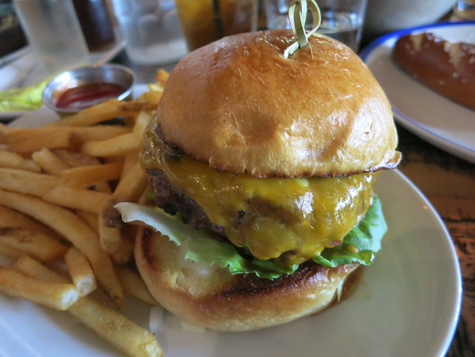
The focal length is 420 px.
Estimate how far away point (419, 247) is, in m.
0.22
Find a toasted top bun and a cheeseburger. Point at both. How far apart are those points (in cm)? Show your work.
Toasted top bun: pixel (279, 108), depth ≈ 16.7 cm
Cheeseburger: pixel (263, 180), depth ≈ 17.4 cm
Offset in the image plane ≈ 2.9 cm
Depth offset = 17.4 − 16.7 = 0.7 cm
Total distance = √(offset in the image plane² + depth offset²) = √(2.9² + 0.7²) = 3.0 cm
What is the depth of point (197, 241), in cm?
20.0
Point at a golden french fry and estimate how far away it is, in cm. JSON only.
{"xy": [62, 130], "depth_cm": 27.1}
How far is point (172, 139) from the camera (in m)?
0.18
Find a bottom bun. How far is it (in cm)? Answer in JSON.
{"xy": [235, 289], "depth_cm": 19.7}
